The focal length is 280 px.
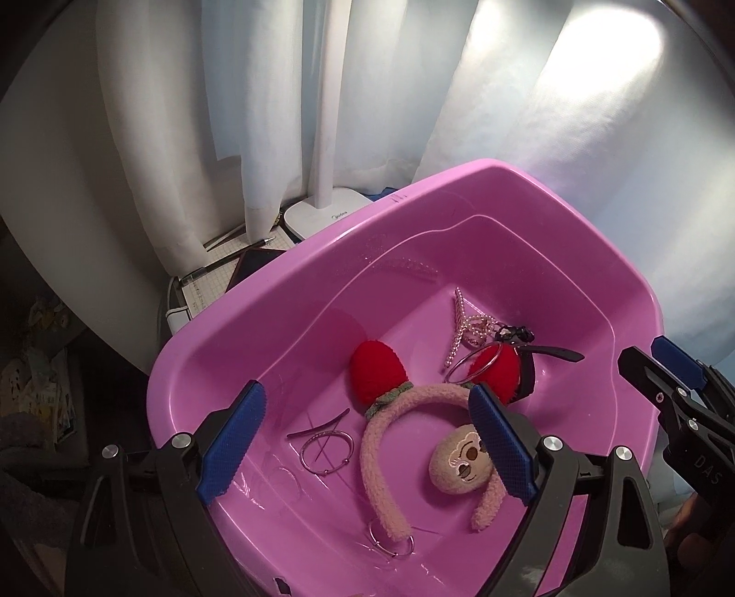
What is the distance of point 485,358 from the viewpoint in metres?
0.270

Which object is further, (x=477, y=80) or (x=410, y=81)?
(x=410, y=81)

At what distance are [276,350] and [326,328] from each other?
4.7 cm

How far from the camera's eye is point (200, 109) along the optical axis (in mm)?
219

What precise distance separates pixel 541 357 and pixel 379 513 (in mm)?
276

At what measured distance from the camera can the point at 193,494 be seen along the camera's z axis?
4.8cm

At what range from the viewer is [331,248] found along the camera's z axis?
0.148m

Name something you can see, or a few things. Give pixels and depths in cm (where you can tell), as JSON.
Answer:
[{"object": "larger silver hoop", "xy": [476, 363]}, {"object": "dark slim hair clip", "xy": [321, 428], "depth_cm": 26.3}, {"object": "pink plastic tub", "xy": [257, 317], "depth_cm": 13.1}, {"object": "small silver ring", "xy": [391, 544]}, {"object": "pearl hair clip", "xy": [464, 331], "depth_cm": 32.8}, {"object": "fuzzy pink headband", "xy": [370, 450], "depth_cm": 23.7}]

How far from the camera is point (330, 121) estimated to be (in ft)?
0.939

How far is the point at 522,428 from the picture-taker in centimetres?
7.4

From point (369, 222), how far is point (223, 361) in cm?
11.2

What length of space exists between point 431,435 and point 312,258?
0.740 feet

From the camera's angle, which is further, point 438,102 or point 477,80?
point 438,102

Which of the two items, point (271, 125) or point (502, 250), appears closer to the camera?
point (271, 125)

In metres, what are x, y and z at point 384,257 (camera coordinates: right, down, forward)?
(0.012, -0.036, 0.201)

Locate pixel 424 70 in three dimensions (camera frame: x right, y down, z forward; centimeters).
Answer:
(7.8, -33.3, 28.4)

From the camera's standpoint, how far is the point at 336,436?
0.855ft

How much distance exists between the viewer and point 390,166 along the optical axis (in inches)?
16.87
